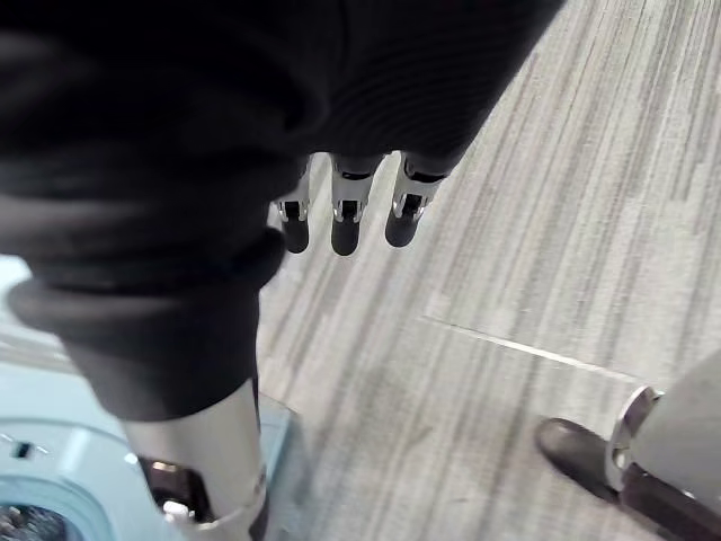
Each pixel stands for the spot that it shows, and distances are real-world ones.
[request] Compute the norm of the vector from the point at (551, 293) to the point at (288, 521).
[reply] Approximately 596 mm
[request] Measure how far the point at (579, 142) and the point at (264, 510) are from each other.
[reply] Approximately 705 mm
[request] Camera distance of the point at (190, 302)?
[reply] Approximately 50 mm
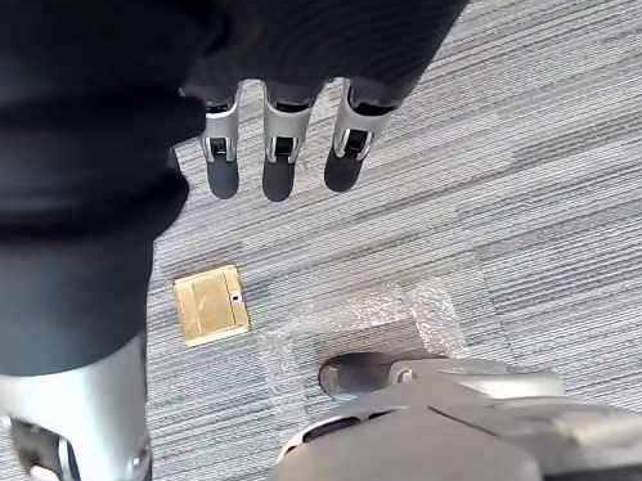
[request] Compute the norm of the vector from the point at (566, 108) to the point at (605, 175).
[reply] Approximately 108 mm
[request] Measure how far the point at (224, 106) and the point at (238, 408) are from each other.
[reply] Approximately 498 mm
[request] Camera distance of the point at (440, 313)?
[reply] Approximately 563 mm
